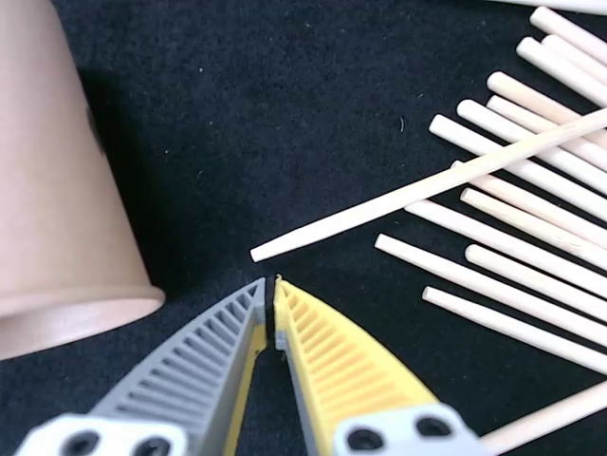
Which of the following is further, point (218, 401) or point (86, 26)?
point (86, 26)

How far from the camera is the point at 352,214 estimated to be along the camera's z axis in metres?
0.127

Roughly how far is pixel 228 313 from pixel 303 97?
70 mm

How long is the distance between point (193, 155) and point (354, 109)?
0.051m

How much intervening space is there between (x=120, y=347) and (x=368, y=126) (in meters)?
0.100

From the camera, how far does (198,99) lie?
0.134 m

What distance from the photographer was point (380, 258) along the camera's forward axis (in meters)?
0.131

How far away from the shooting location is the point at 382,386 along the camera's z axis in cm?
8.4

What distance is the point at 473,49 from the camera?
0.136 meters

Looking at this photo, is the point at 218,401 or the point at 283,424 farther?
the point at 283,424

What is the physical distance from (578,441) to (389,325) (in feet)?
0.220

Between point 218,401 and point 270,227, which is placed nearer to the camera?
point 218,401

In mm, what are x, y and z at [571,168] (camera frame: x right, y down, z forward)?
(86, -17, 134)

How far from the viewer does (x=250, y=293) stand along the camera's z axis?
118mm

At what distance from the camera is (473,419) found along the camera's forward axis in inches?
5.08

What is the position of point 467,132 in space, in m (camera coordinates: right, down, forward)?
(0.053, -0.027, 0.131)

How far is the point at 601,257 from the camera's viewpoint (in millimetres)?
132

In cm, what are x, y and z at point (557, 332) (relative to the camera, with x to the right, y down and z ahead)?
(8.2, 3.4, 13.4)

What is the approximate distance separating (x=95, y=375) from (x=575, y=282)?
0.147 meters

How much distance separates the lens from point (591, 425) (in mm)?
130

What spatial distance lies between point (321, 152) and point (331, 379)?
0.070 m
